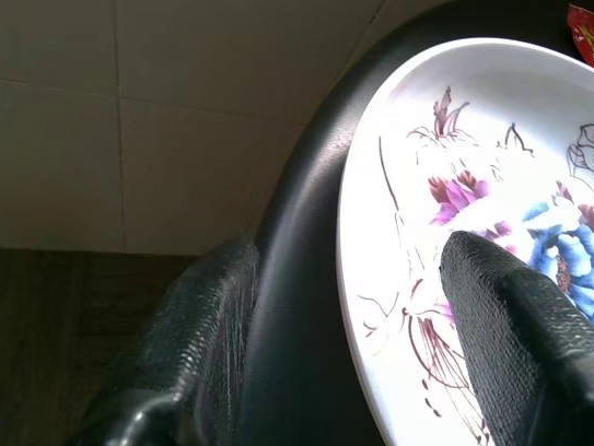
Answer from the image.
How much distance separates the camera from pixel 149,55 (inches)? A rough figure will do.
approximately 15 in
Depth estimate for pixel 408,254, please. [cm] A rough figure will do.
approximately 15 cm
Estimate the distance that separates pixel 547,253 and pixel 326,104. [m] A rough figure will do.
approximately 0.11 m
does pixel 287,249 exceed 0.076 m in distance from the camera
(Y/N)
Y
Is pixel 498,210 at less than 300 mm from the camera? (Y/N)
Y
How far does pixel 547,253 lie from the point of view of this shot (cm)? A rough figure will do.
approximately 18 cm
